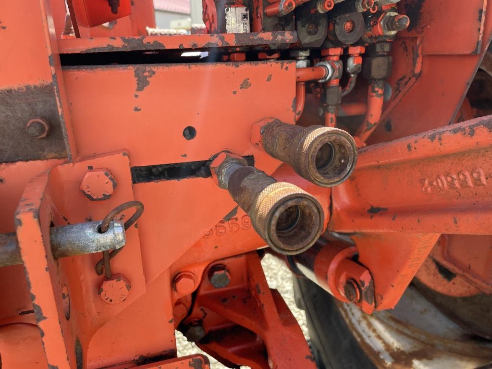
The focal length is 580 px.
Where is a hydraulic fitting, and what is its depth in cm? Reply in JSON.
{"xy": [270, 204], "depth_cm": 31.8}
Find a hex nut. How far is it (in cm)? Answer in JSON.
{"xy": [222, 165], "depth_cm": 42.6}
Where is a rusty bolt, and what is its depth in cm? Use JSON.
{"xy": [98, 184], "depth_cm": 41.1}
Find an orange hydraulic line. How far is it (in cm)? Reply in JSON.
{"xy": [372, 110], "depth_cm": 55.6}
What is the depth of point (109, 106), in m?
0.415
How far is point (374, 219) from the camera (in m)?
0.487
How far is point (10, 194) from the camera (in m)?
0.405
